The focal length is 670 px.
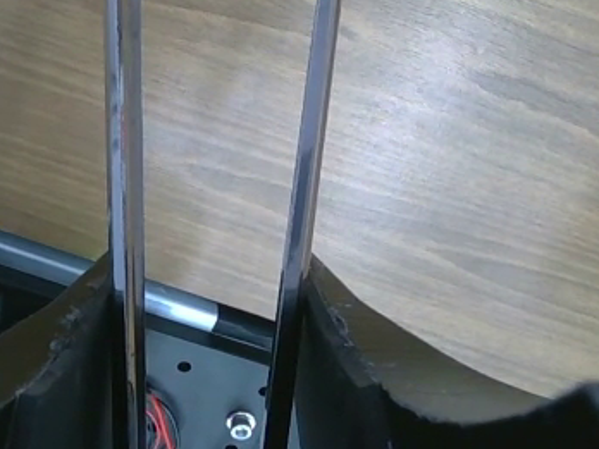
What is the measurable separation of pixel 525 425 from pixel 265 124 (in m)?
0.225

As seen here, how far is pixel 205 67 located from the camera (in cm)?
24.7

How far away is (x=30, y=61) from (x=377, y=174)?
143mm

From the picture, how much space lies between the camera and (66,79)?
24.1 cm

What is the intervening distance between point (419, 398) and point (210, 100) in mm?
199

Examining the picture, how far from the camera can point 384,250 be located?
29.7 centimetres

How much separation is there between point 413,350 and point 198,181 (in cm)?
18.8

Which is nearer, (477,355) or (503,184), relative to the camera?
(503,184)

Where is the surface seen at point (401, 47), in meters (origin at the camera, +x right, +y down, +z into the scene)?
(0.038, -0.066, 0.253)

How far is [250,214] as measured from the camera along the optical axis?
0.280 m

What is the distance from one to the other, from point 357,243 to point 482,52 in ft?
0.303

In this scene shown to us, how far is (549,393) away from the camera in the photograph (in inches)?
13.84

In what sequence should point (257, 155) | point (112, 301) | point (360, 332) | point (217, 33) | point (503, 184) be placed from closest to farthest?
point (360, 332) < point (112, 301) < point (217, 33) < point (257, 155) < point (503, 184)

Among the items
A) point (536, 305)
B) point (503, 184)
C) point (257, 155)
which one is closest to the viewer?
point (257, 155)

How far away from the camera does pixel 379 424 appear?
0.227 feet

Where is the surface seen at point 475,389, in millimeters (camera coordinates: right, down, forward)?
(19, 18, 76)

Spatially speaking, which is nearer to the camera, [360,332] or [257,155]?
[360,332]

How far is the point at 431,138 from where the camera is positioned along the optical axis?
274 millimetres

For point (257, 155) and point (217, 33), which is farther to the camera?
point (257, 155)

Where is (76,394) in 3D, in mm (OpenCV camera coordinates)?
(-31, 24, 92)

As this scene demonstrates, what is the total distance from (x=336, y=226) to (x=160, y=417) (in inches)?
5.10

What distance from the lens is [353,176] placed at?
0.910ft

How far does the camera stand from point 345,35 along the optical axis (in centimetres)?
24.8
